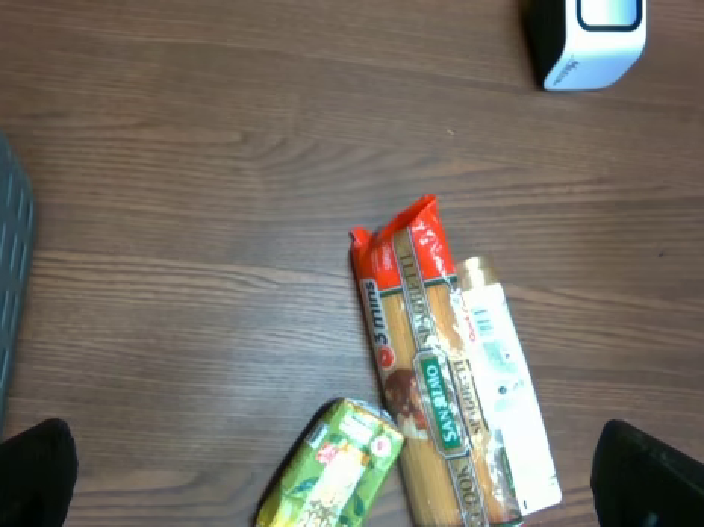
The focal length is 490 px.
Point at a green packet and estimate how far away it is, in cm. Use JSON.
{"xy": [321, 497], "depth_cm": 35.2}
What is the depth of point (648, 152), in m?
0.52
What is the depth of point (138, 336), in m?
0.39
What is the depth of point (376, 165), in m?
0.46
